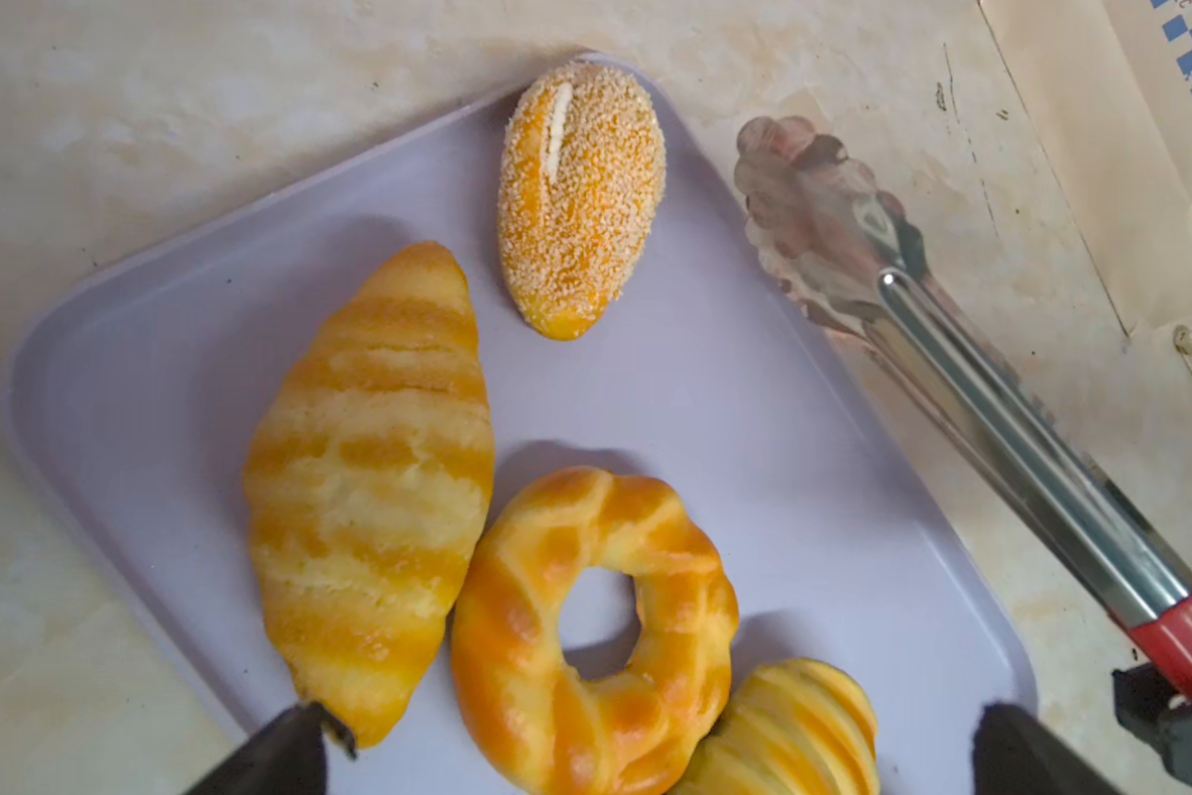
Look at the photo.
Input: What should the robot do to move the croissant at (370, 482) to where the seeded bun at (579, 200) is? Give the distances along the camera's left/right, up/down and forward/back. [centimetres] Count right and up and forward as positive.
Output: 5, 8, 6
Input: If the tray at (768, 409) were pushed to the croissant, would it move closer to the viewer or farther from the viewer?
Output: closer
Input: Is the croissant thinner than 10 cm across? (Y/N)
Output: Y
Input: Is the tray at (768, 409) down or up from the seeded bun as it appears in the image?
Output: down
